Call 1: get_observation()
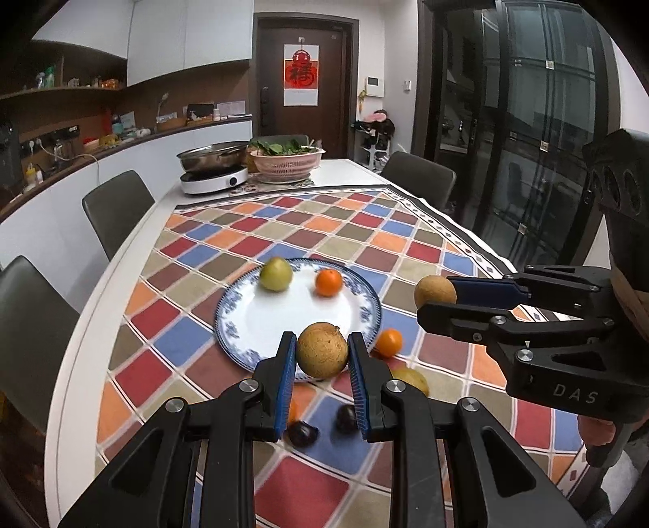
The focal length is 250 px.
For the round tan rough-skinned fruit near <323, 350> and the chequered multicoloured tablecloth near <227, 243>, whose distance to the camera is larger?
That would be the chequered multicoloured tablecloth.

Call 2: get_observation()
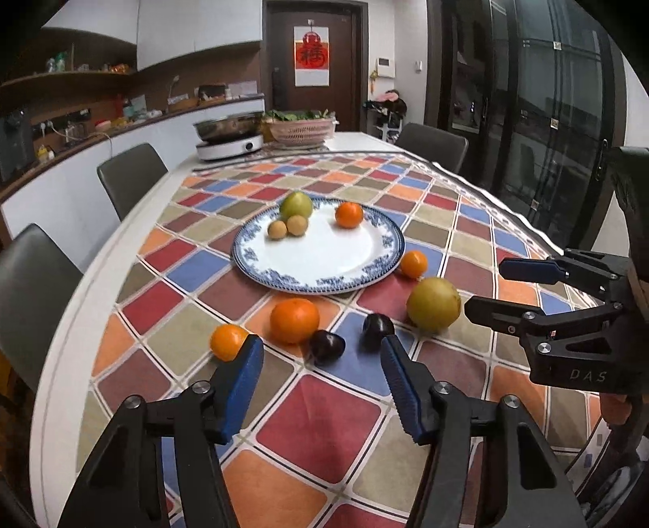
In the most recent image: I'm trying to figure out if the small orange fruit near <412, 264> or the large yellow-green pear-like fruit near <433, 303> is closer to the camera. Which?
The closer one is the large yellow-green pear-like fruit.

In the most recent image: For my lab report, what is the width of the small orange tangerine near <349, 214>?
About 4.1 cm across.

